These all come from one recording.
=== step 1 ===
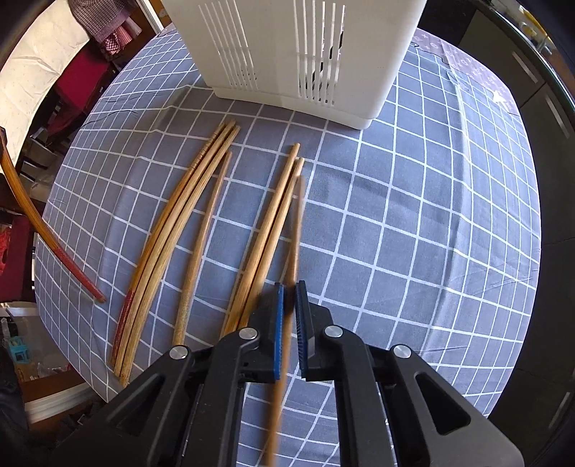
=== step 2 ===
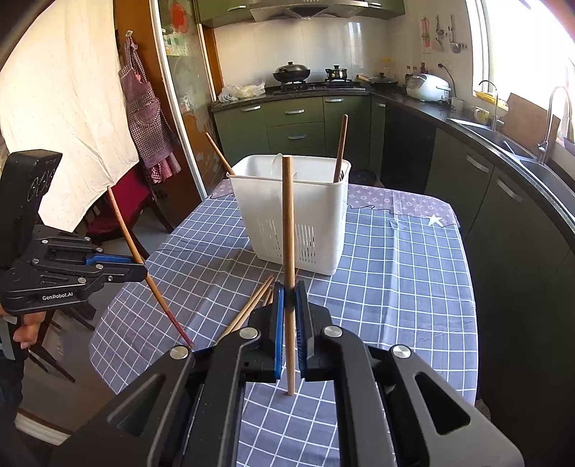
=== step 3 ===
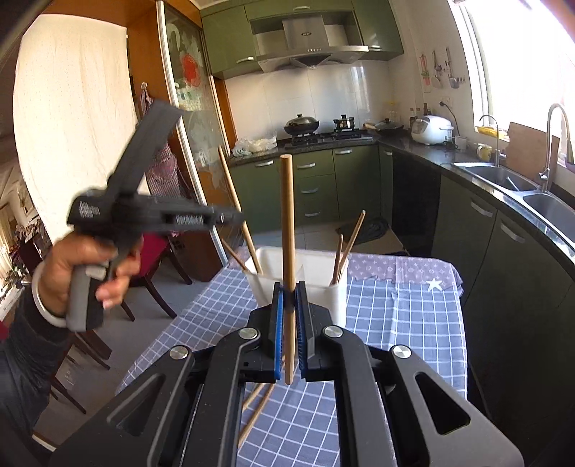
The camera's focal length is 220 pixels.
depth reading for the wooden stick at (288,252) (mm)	112
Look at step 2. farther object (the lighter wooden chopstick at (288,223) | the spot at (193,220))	spot at (193,220)
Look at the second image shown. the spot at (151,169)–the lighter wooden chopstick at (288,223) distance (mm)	1399
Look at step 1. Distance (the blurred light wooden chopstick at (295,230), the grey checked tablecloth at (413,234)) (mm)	78
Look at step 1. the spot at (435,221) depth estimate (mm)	128
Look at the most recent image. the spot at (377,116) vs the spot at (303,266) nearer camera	spot at (303,266)
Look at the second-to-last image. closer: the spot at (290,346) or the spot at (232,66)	spot at (290,346)
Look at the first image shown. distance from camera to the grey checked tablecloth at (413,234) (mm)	129
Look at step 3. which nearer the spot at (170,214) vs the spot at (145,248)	spot at (170,214)
